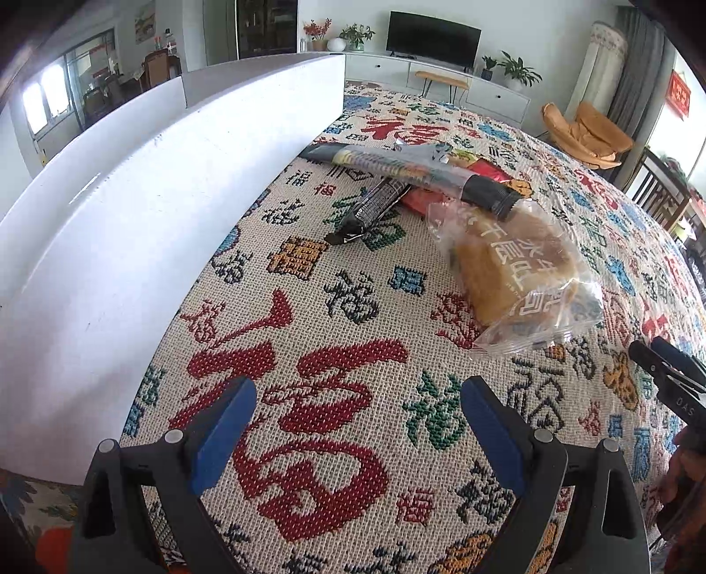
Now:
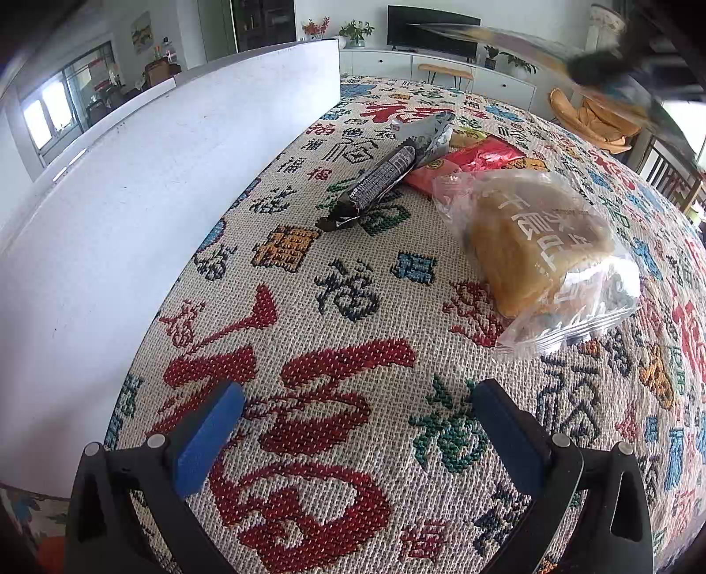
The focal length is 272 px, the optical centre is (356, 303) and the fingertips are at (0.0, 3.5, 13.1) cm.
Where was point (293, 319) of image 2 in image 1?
[306, 320]
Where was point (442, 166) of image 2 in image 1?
[435, 190]
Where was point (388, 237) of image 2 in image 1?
[386, 253]
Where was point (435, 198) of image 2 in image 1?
[427, 219]
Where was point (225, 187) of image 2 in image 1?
[240, 198]
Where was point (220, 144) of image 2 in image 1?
[236, 157]
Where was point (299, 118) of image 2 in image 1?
[304, 132]
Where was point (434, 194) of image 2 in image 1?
[427, 216]
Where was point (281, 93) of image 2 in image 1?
[292, 109]
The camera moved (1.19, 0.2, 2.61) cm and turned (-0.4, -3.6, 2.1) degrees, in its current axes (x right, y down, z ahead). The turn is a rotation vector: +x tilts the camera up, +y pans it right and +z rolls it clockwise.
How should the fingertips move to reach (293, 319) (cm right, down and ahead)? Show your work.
Match in image 1: (306, 320)
Lens distortion: small
With the camera's turn undone = (306, 320) rotated by (0.4, 3.6, -2.1) degrees = (324, 319)
Parallax in x = 324 − 293 = 31 px
Pixels from centre = 324 − 356 = -32 px
Depth = (focal length × move right − pixels from centre × move ahead) / parallax = (272 × 1.19 − (-32) × 2.61) / 31 = (323.68 − (-83.52)) / 31 = 407.2 / 31 = 13.1 cm
Right of the camera = (x − centre x) × depth / focal length = (293 − 356) × 13.1 / 272 = -3.0 cm
Down from the camera = (y − centre y) × depth / focal length = (319 − 303) × 13.1 / 272 = 0.8 cm
Offset = (right, down, depth) − fingertips = (-3.0, 0.8, 13.1) − (0.0, 3.5, 13.1) = (-3.0, -2.7, 0.0) cm
Is that point where the fingertips would close? no
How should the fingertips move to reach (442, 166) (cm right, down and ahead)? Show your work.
Match in image 1: (435, 190)
Lens distortion: too large to triangulate
Estimated depth ≈ 16.5 cm
Right of the camera ≈ 6.0 cm
Down from the camera ≈ -9.6 cm
Offset = (right, down, depth) − fingertips = (6.0, -9.6, 16.5) − (0.0, 3.5, 13.1) = (6.0, -13.1, 3.4) cm
Is that point where the fingertips would close? no
